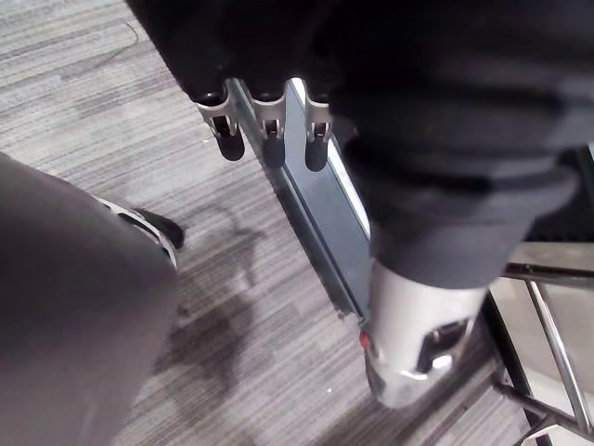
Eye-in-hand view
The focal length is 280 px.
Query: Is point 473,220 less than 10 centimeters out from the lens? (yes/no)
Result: Yes.
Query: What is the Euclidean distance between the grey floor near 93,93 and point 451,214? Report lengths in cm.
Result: Roughly 66.3 centimeters in a straight line.
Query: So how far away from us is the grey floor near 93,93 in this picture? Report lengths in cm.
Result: Somewhere near 51.2 centimeters.
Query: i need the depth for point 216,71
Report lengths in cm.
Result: Depth: 8.8 centimeters.
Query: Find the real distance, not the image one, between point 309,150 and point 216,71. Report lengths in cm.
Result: Estimated: 9.2 centimeters.
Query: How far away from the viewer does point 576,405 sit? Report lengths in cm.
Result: Maybe 51.6 centimeters.
